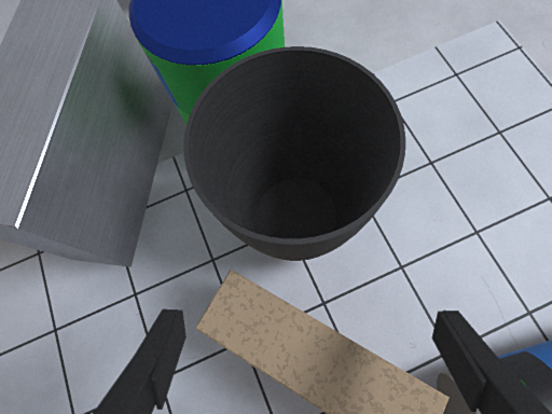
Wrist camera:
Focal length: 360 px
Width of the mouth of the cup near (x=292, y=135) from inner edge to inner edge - 8 cm
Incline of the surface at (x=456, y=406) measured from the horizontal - 90 degrees
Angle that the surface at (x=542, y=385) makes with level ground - 34 degrees
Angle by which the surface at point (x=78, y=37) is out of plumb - 89 degrees
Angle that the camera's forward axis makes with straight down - 19 degrees
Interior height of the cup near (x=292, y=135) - 11 cm
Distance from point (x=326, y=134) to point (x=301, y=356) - 12 cm
